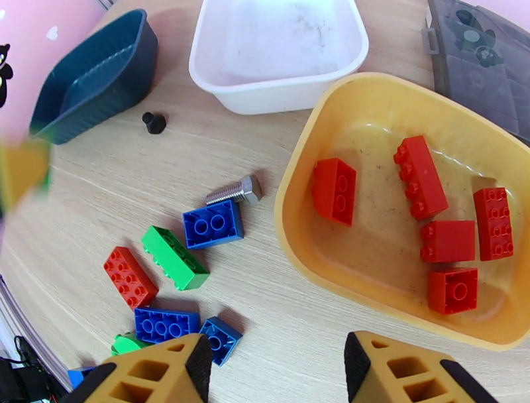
Question: On screen, is the silver screw at 247,191 positioned down or up compared with the yellow container at 367,262?
Answer: up

Question: Which way — left or right — should the gripper slide to line up with the small green brick at 179,265?
Answer: left

Question: Estimate from the photo: is the black screw at 155,122 more than 5 inches from the gripper's fingertips in a straight line? Answer yes or no.
Answer: yes

Question: Is the yellow container at 367,262 hovering to the left of the claw? Answer yes or no.
Answer: no

Question: In terms of horizontal position, is the gripper to the right of the red lego at 424,191? Answer yes or no.
Answer: no

